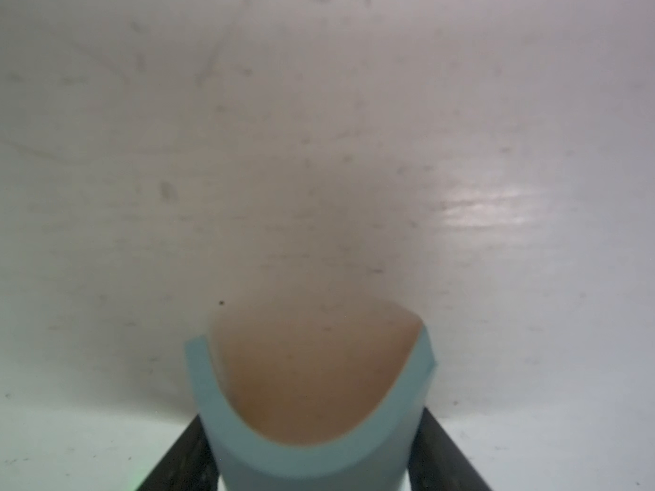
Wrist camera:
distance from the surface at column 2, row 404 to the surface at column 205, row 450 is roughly 6.3cm
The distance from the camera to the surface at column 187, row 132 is 4.7cm.
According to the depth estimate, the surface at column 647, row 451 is 9.2cm from the camera.
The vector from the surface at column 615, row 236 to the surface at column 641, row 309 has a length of 2.0cm.
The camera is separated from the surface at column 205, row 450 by 7.9cm.
